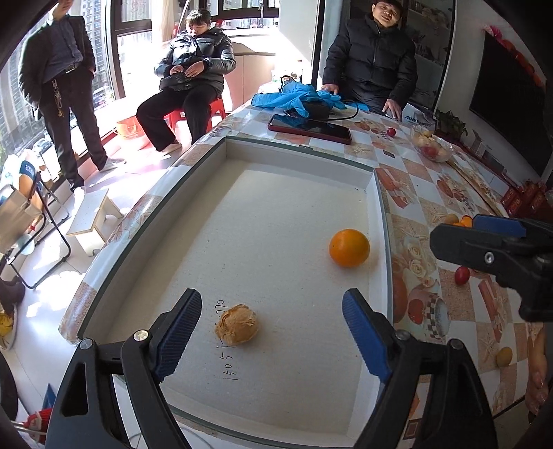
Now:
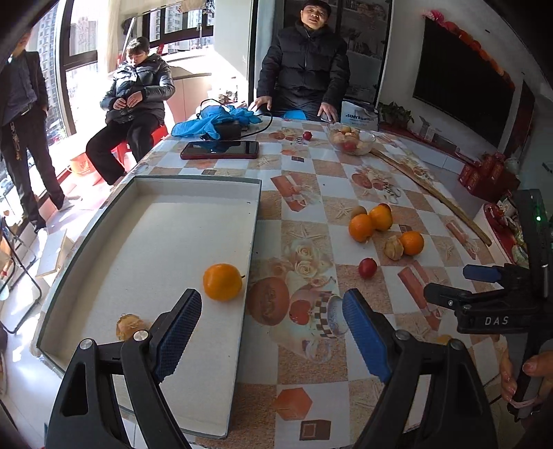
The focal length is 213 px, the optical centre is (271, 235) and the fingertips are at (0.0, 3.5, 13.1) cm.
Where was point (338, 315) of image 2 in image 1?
[442, 317]
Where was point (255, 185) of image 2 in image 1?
[366, 172]
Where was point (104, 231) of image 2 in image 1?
[187, 193]
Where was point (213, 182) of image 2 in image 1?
[319, 158]
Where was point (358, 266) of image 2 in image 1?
[454, 272]
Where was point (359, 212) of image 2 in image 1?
[454, 219]
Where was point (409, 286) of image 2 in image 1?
[485, 298]
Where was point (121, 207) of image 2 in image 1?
[208, 168]
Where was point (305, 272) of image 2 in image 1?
[417, 271]
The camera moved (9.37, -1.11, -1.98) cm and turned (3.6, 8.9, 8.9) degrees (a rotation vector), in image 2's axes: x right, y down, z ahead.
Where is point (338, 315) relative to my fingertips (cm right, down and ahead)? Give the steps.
Same point in image 1: (442, 317)
Lens distortion: too large to triangulate
Depth ≈ 19.3 cm
Right of the camera ≈ 6.7 cm
Down from the camera ≈ 7.9 cm
Offset = (right, down, depth) - fingertips = (6.7, 7.9, 19.3) - (0.0, 3.5, 13.1) = (6.7, 4.4, 6.2) cm
Would the fingertips close on that exact spot? no
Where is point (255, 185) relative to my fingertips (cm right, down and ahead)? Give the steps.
Same point in image 1: (366, 172)
Lens distortion: too large to triangulate
Depth ≈ 28.7 cm
Right of the camera ≈ -2.1 cm
Down from the camera ≈ -6.9 cm
Offset = (right, down, depth) - fingertips = (-2.1, -6.9, 28.7) - (0.0, 3.5, 13.1) = (-2.1, -10.4, 15.6) cm
Would the fingertips close on that exact spot? no
